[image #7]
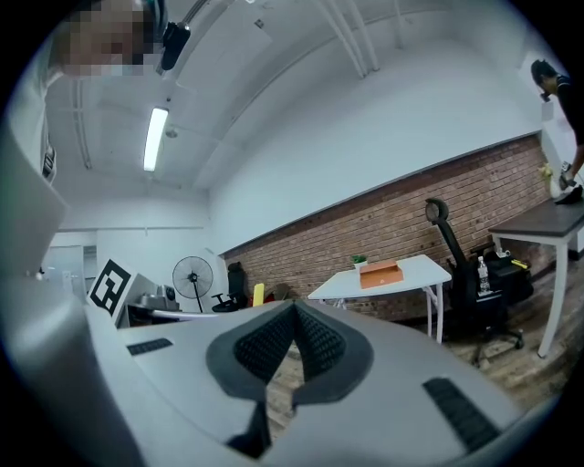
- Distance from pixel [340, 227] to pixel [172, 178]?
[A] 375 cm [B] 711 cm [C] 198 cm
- A
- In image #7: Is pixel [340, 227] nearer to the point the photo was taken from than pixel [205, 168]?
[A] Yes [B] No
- A
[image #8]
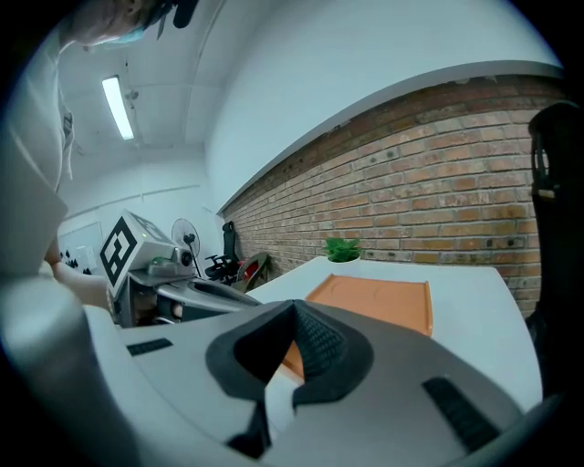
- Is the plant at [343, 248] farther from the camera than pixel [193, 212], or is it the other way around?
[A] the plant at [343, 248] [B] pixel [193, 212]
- B
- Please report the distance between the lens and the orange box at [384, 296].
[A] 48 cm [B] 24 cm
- B
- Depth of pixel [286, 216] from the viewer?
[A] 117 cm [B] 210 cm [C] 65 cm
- A
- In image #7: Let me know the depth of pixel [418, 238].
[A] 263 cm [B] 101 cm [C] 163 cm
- B
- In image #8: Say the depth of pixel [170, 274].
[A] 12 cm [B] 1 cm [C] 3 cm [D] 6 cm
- A
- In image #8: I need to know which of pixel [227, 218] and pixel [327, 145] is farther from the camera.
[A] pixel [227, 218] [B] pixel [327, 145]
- A
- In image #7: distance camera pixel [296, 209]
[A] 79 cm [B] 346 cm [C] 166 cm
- C
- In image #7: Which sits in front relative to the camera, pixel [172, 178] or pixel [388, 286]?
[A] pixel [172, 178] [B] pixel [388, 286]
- B
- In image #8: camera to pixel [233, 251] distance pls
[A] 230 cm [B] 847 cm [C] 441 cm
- A
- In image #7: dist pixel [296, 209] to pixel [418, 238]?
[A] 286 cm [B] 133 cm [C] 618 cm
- B
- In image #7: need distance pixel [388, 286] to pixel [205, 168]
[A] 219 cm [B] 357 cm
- B
